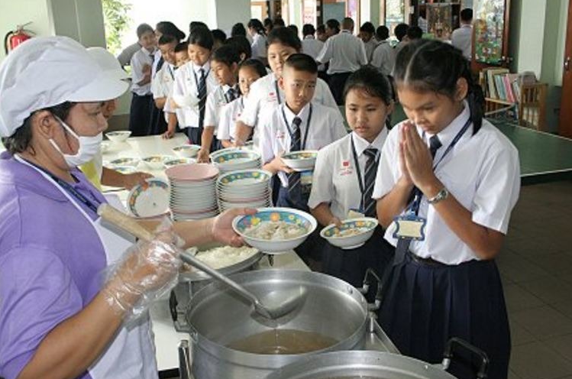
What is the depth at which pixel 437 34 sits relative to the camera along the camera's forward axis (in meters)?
8.83

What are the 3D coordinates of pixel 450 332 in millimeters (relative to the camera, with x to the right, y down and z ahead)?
(447, 386, 1503)

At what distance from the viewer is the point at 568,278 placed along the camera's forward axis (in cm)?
315

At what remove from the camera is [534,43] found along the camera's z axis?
5.47 m

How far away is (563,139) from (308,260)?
1.91m

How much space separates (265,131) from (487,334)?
1.43m

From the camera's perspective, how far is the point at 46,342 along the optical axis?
0.84m

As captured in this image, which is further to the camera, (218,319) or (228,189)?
(228,189)

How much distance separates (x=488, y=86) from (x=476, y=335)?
4.87m

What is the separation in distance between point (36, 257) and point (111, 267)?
15 cm

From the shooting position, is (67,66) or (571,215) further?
(571,215)

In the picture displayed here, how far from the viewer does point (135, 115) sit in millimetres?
5423

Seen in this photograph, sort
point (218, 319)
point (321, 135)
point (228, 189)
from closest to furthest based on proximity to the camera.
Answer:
point (218, 319), point (228, 189), point (321, 135)

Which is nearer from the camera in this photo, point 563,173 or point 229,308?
point 229,308

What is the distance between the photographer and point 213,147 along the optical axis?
351 centimetres

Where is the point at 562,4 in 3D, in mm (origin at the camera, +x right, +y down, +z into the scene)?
(2641, -1762, 5300)

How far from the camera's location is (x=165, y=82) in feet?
14.2

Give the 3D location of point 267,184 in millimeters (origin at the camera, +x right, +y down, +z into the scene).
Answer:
(-67, -18, 2023)

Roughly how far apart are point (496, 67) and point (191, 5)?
158 inches

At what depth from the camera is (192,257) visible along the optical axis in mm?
1043

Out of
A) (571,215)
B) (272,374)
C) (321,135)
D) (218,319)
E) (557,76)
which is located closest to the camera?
(272,374)

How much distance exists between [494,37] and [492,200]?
5.27 meters

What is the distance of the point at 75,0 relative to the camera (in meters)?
5.44
